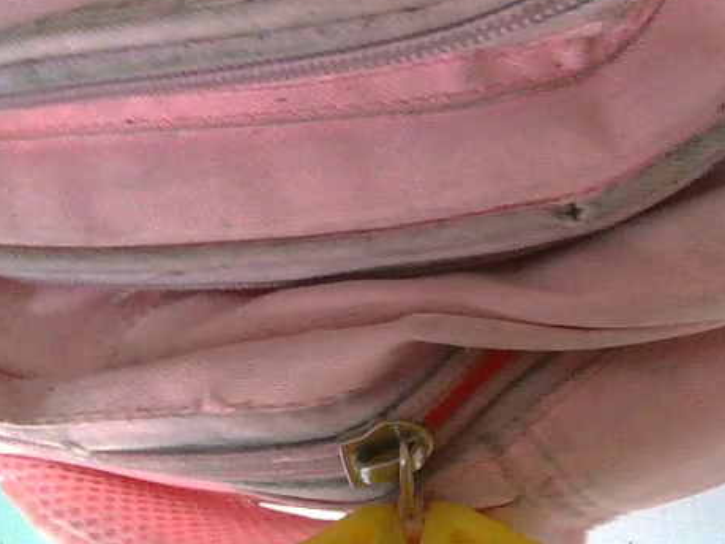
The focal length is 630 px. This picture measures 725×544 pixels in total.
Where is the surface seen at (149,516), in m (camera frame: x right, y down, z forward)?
(-0.040, 0.046, 0.116)

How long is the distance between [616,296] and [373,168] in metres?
0.043

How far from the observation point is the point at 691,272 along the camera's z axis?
8.7 cm

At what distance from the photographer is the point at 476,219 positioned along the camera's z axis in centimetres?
9.6

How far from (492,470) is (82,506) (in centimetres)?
7.8

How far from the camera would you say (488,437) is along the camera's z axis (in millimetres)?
97

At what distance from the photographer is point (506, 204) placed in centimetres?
9.5

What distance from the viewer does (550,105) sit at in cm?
9.4

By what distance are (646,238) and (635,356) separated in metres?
0.019

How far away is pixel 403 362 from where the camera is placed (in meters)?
0.096

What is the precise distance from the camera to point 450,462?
9.8 centimetres

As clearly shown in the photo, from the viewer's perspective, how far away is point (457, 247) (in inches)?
3.81

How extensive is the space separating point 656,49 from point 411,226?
0.044m

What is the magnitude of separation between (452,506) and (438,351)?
0.023 m

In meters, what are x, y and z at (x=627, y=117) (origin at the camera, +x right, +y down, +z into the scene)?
(0.039, -0.023, 0.091)

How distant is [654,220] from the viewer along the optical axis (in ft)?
0.302

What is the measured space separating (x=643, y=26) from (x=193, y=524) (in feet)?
0.367

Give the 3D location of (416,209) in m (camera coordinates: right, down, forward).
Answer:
(0.009, -0.010, 0.099)
